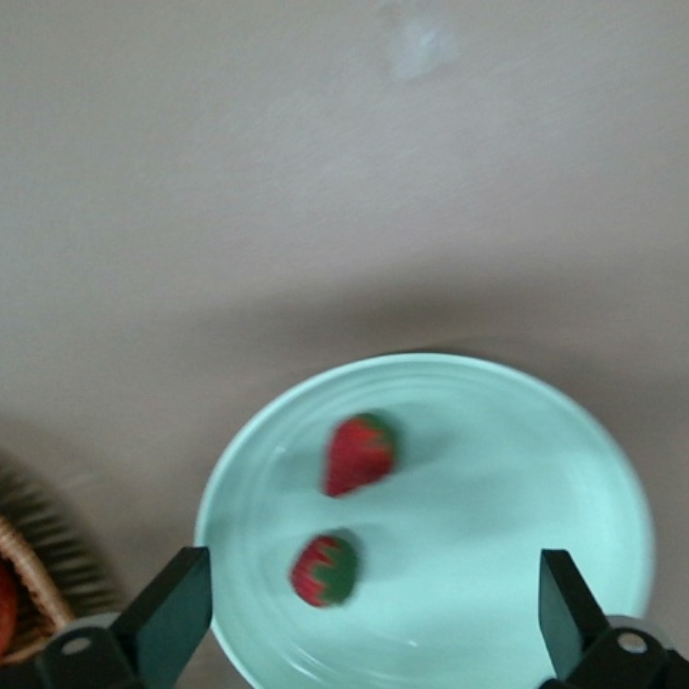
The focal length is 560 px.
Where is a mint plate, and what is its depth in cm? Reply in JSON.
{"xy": [580, 460], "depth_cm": 24.5}
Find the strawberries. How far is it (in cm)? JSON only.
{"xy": [359, 452], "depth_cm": 23.3}
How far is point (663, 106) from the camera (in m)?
0.221
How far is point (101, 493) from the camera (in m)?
0.259
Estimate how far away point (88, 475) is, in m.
0.257
